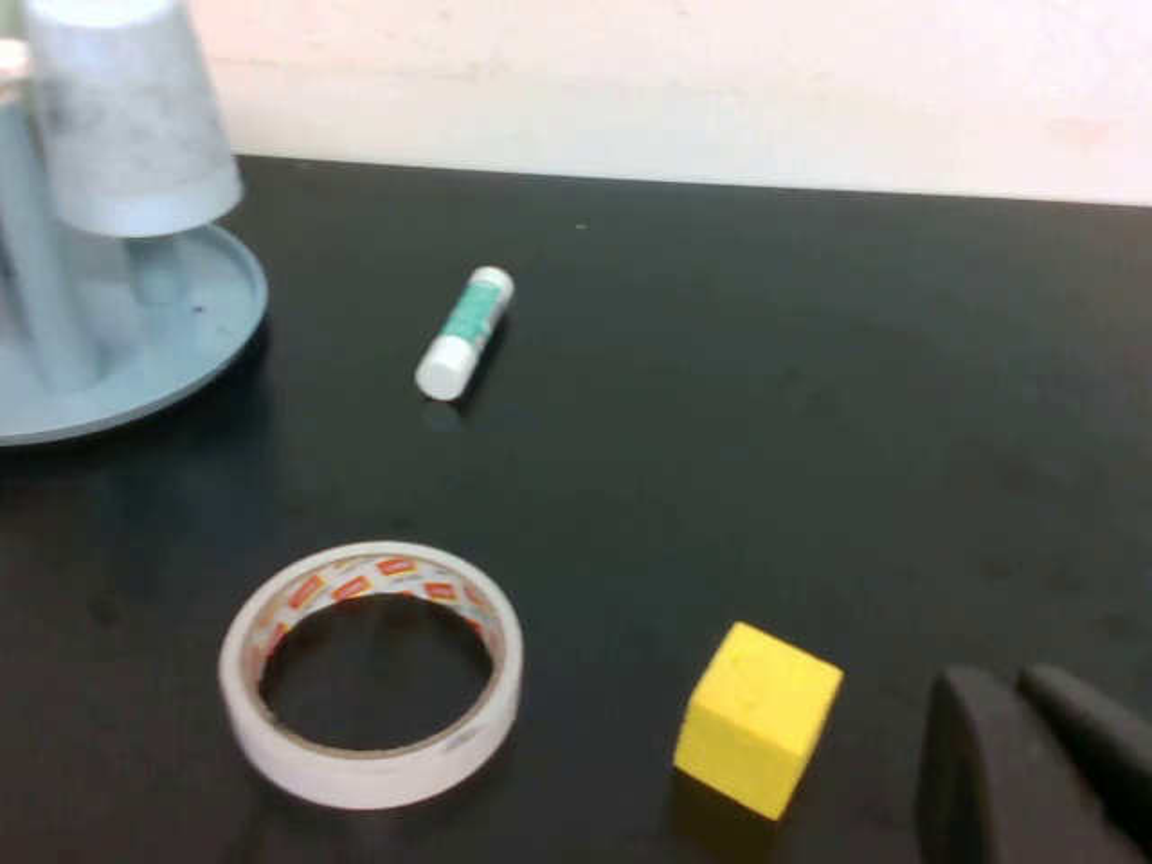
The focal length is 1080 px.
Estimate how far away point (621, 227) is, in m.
0.586
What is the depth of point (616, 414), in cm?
46.4
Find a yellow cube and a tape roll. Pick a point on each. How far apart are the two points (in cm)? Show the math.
Yellow cube: at (762, 697), depth ≈ 31.8 cm
Tape roll: at (326, 774), depth ≈ 31.0 cm
Gap across the image ≈ 12.7 cm
Depth gap = 31.8 − 31.0 = 0.8 cm
Total distance = √(gap across the image² + depth gap²) = √(12.7² + 0.8²) = 12.7 cm
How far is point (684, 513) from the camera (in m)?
0.422
